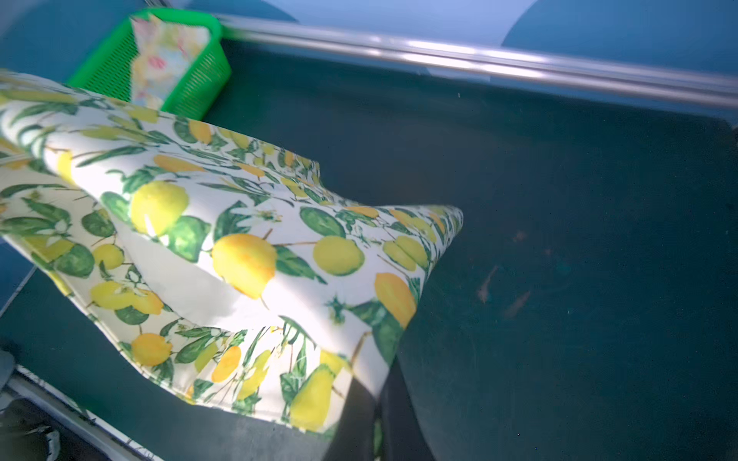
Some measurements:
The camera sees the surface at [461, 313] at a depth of 37.0 cm.
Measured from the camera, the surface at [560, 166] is 43.0 cm away.
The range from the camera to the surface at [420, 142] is 48.4 cm.
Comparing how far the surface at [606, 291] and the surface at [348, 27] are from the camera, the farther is the surface at [348, 27].
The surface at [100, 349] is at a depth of 42.1 cm.
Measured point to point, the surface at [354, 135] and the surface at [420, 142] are 13.0 cm apart.
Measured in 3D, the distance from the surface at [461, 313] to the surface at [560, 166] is 28.6 cm.
